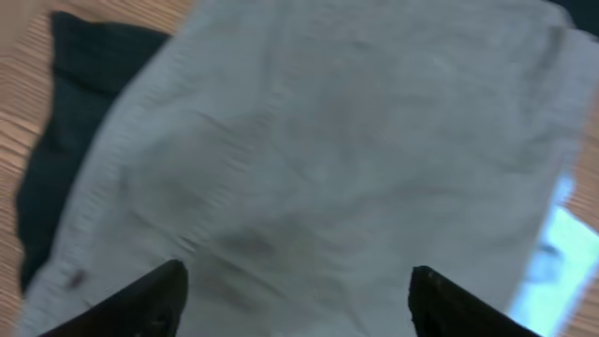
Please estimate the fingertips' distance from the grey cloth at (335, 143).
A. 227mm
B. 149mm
B.
